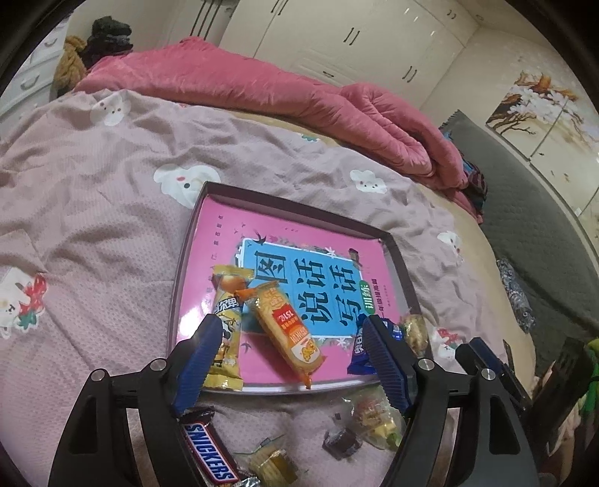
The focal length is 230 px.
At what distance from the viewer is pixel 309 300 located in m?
0.254

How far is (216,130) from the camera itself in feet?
1.132

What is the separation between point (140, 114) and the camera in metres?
0.286

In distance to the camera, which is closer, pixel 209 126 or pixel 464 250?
pixel 209 126

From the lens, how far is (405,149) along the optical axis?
731mm

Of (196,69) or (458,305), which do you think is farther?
(196,69)

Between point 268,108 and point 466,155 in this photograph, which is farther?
point 466,155

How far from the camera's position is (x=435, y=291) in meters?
0.372

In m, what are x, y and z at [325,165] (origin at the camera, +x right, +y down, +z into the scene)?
(0.058, -0.175, 0.418)

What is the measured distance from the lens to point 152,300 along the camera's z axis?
176 millimetres

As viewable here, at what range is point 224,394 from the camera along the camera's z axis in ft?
0.495

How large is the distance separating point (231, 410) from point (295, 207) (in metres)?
0.251

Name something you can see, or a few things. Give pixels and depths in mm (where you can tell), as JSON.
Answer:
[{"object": "orange snack packet", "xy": [286, 330], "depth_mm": 186}, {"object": "yellow packet", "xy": [225, 330]}, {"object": "dark shallow tray", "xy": [189, 240], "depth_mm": 218}]

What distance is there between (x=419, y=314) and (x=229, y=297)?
25.3 cm

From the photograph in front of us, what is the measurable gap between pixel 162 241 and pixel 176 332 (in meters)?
0.096

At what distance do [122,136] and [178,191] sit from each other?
0.565ft

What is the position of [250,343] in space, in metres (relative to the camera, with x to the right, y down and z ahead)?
(-0.040, 0.079, 0.199)

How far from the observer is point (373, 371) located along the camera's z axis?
0.223 metres
